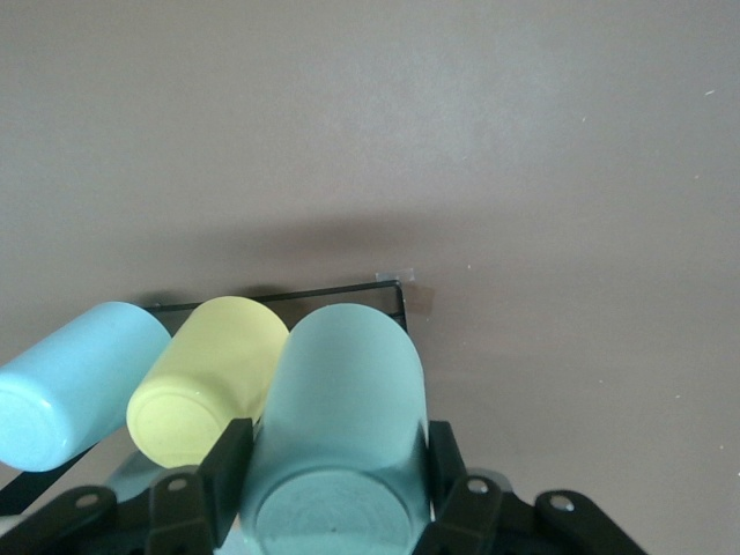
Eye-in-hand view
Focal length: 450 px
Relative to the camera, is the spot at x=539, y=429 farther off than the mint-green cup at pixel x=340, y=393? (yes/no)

Yes.

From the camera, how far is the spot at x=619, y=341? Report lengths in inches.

Approx. 14.4 inches.

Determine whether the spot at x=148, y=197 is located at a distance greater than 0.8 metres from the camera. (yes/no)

No.

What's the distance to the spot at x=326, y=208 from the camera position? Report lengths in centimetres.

Approx. 34.4 centimetres.

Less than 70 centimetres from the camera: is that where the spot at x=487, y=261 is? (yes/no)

Yes.

